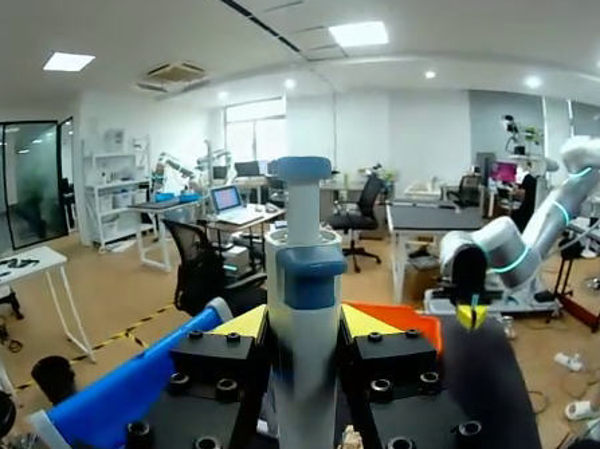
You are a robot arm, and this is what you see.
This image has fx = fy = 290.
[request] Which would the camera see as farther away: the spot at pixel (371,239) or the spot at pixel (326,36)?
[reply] the spot at pixel (371,239)
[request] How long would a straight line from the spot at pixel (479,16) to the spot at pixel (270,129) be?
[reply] roughly 459 centimeters
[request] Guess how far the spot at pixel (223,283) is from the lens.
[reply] roughly 129 centimeters
